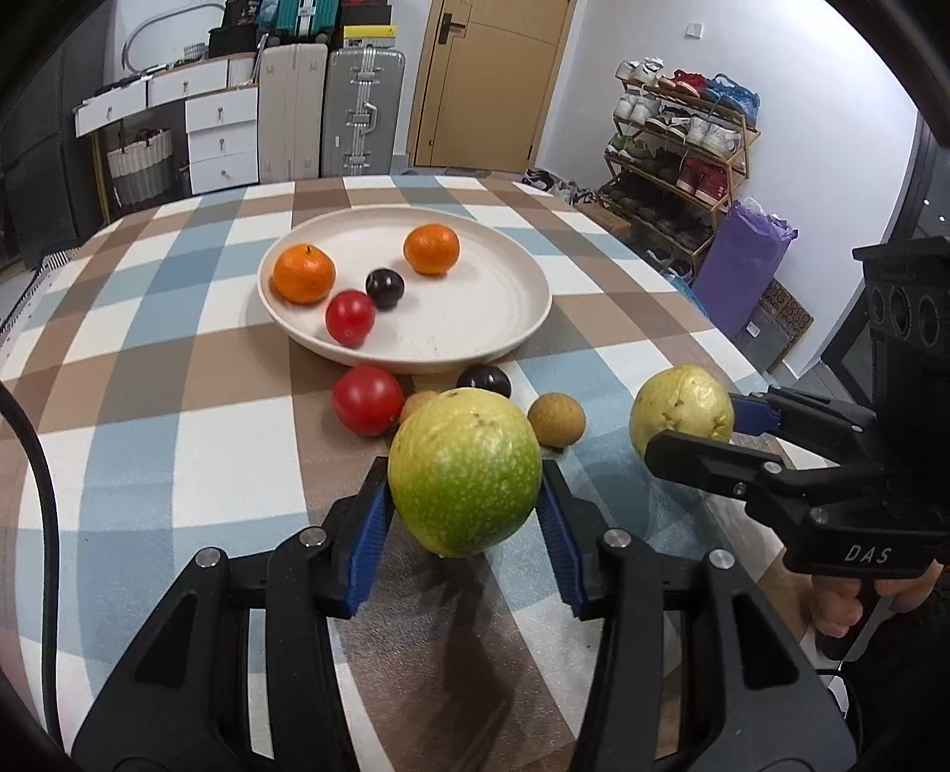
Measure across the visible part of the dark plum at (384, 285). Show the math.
Actual size ≈ 3.2 cm
Opposite edges: (373, 270), (397, 304)
Size in pixels = √((397 - 373)² + (304 - 270)²) = 42 px
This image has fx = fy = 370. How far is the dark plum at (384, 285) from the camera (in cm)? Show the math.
Depth = focal length × actual size / size in pixels = 370 × 3.2 / 42 = 28.2 cm
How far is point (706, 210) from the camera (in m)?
1.38
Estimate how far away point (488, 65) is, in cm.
195.1
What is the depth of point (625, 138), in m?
1.67
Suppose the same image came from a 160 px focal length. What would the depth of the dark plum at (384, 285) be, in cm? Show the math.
Depth = focal length × actual size / size in pixels = 160 × 3.2 / 42 = 12.2 cm
